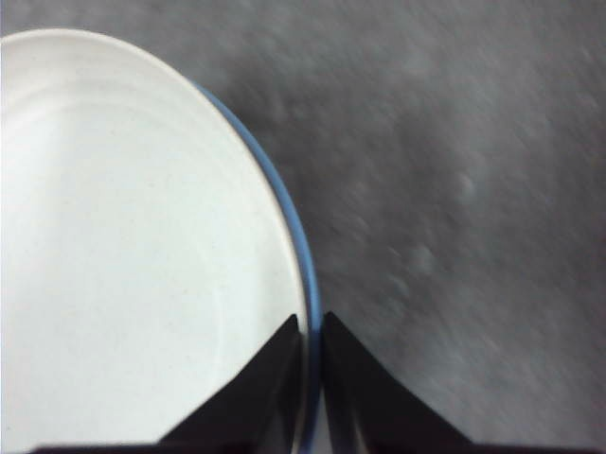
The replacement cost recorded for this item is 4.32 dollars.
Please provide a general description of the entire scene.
A round, white object with a blue edge fills the left side of the view, resting over a mottled dark grey surface. At the bottom, dark, blurred shapes that appear to be the tips of a gripper meet near the object's rim.
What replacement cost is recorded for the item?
4.32 dollars.
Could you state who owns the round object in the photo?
The photo does not indicate its owner.
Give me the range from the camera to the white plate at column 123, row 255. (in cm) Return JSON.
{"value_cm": 16.0}
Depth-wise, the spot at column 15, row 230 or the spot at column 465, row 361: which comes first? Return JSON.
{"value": "spot at column 15, row 230"}
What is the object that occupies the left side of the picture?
A white plate with a blue edge.
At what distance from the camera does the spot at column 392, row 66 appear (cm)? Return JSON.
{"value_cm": 26.3}
